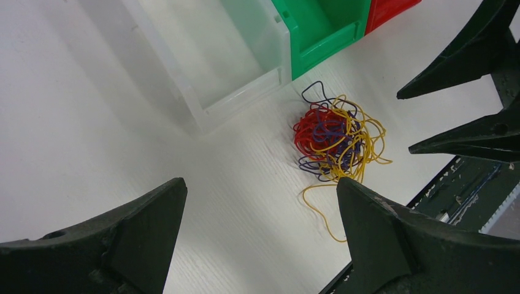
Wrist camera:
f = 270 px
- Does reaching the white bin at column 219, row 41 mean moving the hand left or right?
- left
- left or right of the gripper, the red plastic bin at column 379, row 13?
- right
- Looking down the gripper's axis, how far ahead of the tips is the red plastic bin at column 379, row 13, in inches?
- 10.1 in
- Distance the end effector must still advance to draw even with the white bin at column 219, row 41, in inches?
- 8.6 in
